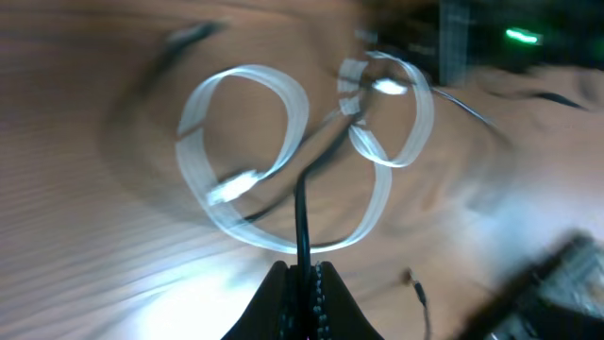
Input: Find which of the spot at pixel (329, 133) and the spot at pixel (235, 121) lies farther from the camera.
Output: spot at pixel (329, 133)
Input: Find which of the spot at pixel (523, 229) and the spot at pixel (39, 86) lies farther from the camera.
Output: spot at pixel (523, 229)
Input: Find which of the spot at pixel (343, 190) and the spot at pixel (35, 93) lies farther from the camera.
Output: spot at pixel (343, 190)
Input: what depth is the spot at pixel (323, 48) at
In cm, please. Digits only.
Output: 29.5
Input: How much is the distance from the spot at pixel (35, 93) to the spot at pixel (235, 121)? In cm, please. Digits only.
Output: 13.1
